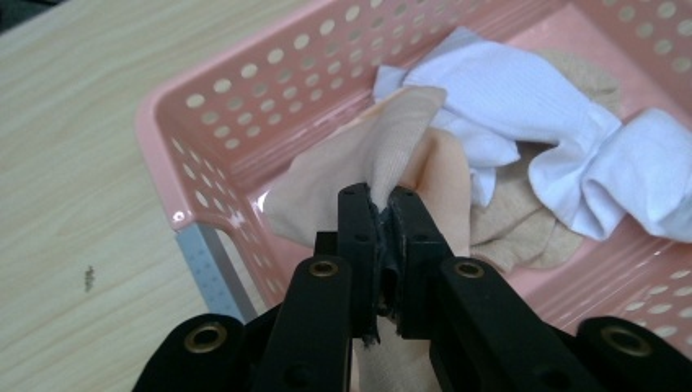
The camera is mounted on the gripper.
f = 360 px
The image puts the white cloth at (539, 105) at a depth of 206 millimeters.
The actual distance between the basket at (245, 105) and the grey strip at (214, 270) is close to 96 millimeters.
The grey strip at (214, 270) sits 135 millimeters from the camera.
Depth comparison of the basket at (245, 105) and point (212, 271): the farther is the basket at (245, 105).
